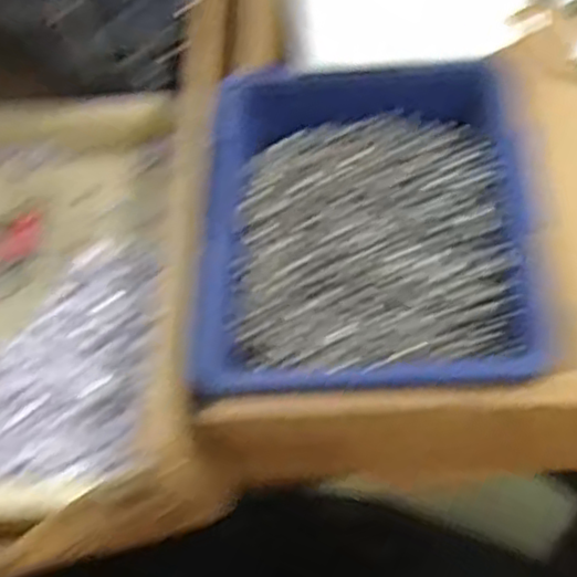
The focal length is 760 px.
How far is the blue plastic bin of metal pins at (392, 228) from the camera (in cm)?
30.4
